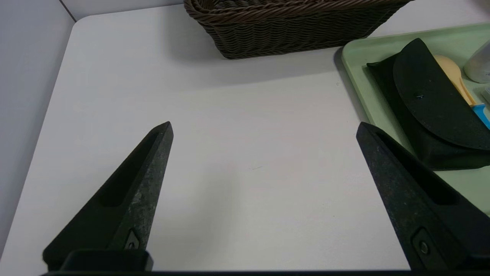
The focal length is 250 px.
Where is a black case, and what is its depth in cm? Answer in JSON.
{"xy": [446, 131], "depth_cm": 26.1}
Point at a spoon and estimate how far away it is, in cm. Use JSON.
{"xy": [449, 67], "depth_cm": 31.9}
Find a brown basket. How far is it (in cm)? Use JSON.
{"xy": [255, 28], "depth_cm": 30.2}
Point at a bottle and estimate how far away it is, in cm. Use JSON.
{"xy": [477, 66], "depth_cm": 31.0}
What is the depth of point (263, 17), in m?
0.275
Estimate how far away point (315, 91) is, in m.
0.338
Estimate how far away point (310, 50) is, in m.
0.376
